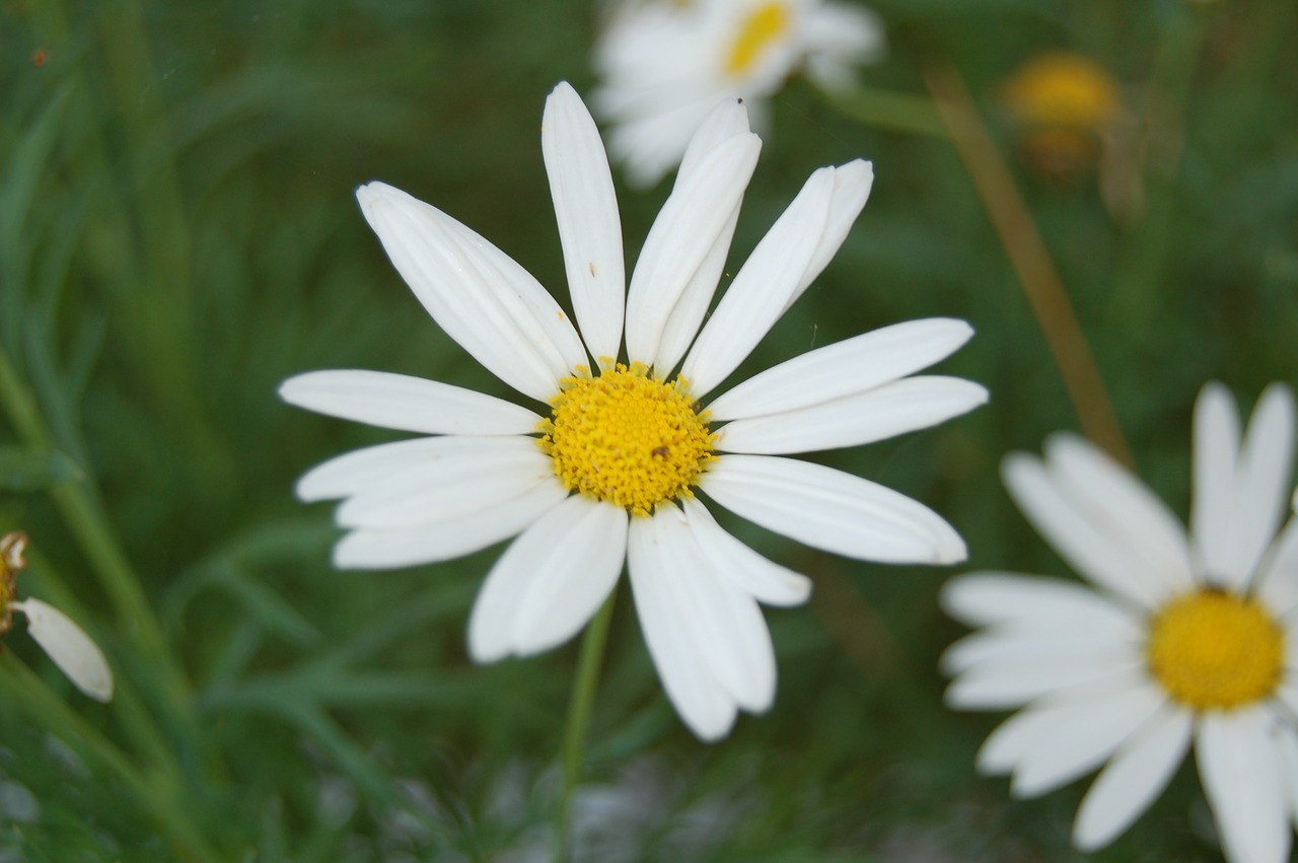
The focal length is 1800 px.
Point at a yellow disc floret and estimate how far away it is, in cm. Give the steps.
Location: (626, 437)
Edge pixels: (551, 416), (710, 459)
Apparent size = sqrt((710 - 551)^2 + (459 - 416)^2) = 165 px
Physical size: about 1.3 cm
Depth = focal length * physical size / apparent size = 1800 * 1.3 / 165 = 14.2 cm
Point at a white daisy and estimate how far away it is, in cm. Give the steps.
Location: (634, 421)
Edge pixels: (286, 400), (982, 400)
Apparent size = 982 - 286 = 696 px
Physical size: about 5.1 cm
Depth = focal length * physical size / apparent size = 1800 * 5.1 / 696 = 13.2 cm
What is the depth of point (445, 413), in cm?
13.2
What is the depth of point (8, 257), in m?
0.157
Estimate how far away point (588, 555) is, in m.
0.128
